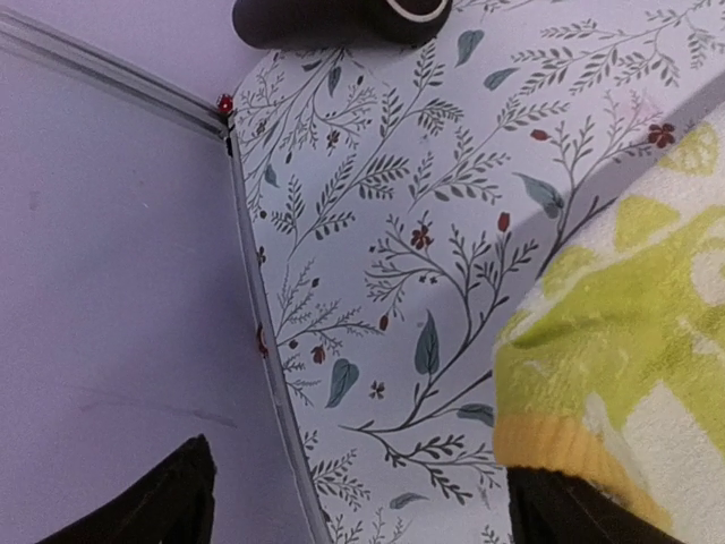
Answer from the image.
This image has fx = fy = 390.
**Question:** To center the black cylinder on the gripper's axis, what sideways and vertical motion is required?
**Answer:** 1.2 centimetres left, 13.9 centimetres up

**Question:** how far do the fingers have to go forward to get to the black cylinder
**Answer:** 18.4 centimetres

